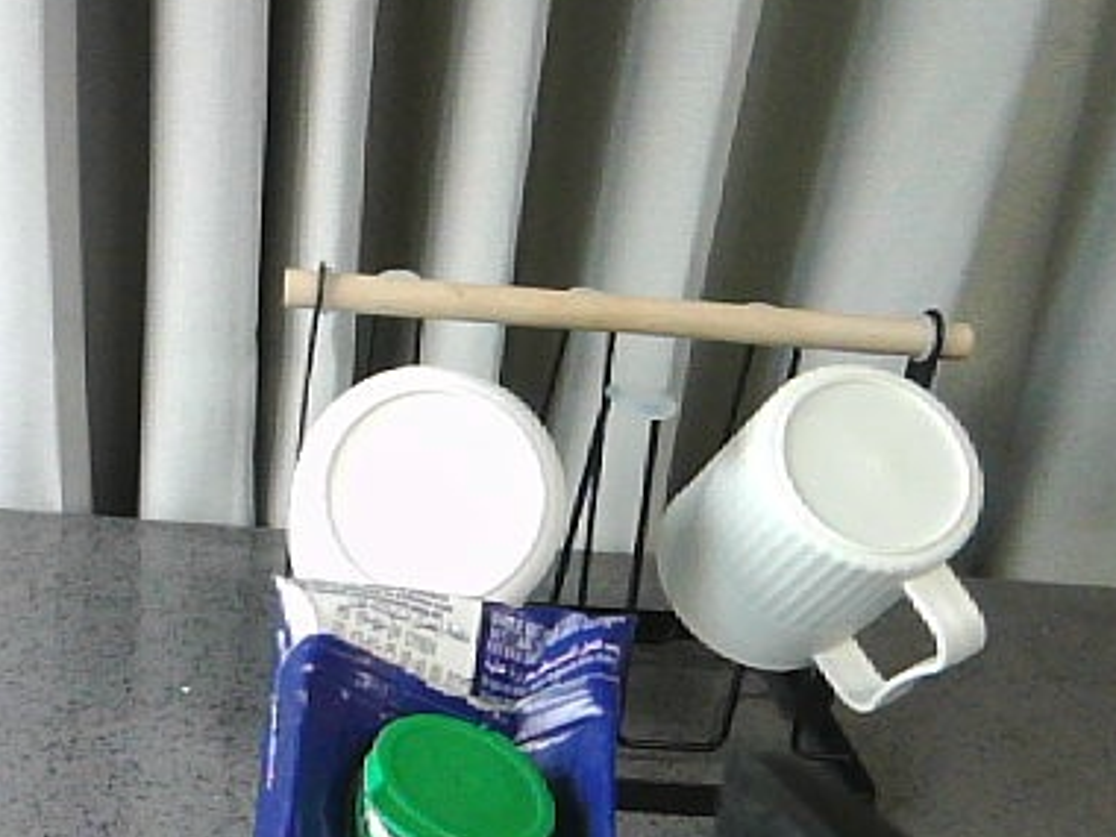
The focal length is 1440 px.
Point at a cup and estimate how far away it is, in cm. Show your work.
Position in the image: (832, 509)
Edges: (732, 438), (965, 657)
Apparent size = √((965 - 732)² + (657 - 438)²) = 320 px
Real size ≈ 9.9 cm
Depth = focal length × real size / apparent size = 1440 × 9.9 / 320 = 44.5 cm
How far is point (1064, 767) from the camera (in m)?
0.595
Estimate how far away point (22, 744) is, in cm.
53.6
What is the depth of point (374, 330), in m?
0.652
